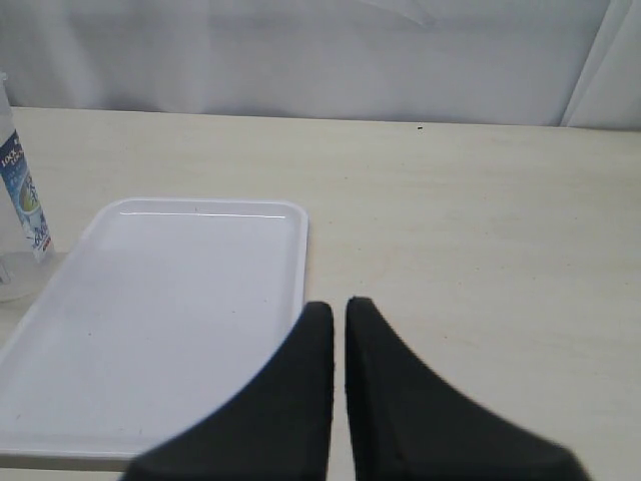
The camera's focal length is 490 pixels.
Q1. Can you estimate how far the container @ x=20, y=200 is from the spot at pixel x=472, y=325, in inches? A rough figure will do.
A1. Estimated: 14 inches.

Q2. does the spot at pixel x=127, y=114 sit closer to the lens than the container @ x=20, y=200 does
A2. no

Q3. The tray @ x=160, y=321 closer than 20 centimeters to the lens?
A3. no

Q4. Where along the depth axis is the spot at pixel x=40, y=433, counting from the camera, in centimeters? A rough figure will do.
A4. The camera is 30 centimeters from the spot at pixel x=40, y=433.

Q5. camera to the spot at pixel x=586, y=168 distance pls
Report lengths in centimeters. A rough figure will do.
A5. Close to 58 centimeters.

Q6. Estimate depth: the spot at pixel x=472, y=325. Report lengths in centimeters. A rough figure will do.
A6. 38 centimeters.

